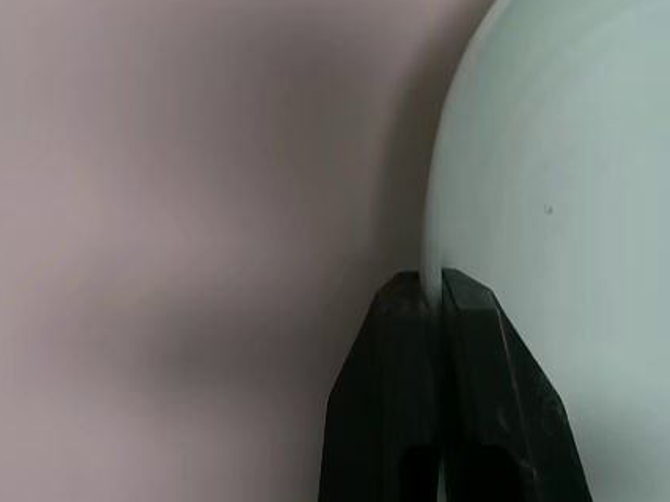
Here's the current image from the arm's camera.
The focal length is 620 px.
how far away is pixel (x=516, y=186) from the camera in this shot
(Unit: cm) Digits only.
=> 12.4
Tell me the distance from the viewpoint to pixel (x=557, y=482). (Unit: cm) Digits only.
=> 6.9
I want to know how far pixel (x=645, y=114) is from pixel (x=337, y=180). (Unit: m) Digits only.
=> 0.067
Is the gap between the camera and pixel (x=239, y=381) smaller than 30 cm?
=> Yes.
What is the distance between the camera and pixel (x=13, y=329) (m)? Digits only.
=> 0.145
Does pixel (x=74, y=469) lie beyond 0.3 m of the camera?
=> No.
